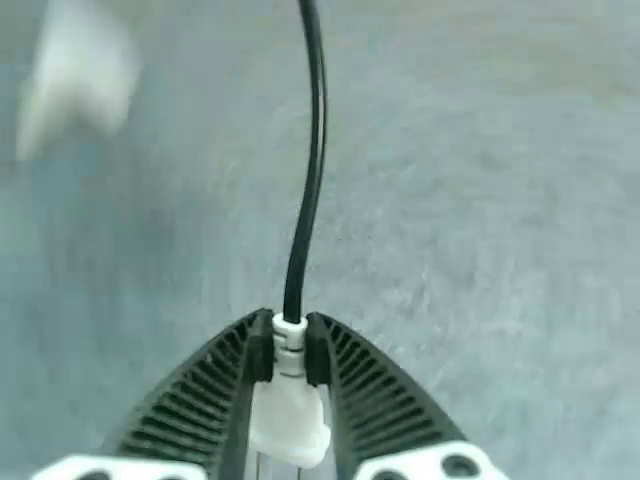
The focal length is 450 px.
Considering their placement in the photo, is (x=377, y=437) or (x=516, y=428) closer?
(x=377, y=437)

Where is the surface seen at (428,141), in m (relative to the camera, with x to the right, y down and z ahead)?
(0.061, -0.063, 0.284)

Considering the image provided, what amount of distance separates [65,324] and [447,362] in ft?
0.685

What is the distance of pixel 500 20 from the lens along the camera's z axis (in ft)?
1.032

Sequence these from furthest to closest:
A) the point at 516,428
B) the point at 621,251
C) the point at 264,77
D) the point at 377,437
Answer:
the point at 264,77, the point at 621,251, the point at 516,428, the point at 377,437

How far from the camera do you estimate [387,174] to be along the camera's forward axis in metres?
0.276

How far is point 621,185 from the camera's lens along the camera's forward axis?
0.913 ft

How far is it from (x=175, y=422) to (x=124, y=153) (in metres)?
0.232

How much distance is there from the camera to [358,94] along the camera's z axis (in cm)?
29.3

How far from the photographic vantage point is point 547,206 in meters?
0.272

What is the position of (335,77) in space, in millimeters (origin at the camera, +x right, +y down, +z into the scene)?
(3, -107, 296)

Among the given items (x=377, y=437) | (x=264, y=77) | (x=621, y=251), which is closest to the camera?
(x=377, y=437)

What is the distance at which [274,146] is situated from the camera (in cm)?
28.0

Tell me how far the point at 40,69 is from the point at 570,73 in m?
0.346

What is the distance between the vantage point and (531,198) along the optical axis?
0.898 ft

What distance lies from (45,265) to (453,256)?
23.3 centimetres

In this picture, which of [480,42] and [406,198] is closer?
[406,198]

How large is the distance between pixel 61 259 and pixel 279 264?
12.4 centimetres

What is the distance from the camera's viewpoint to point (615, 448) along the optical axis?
228 millimetres

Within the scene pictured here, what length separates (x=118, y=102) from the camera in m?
0.284

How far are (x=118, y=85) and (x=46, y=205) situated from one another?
0.087 m

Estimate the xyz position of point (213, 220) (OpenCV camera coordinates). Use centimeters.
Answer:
(-6.9, -1.2, 26.5)
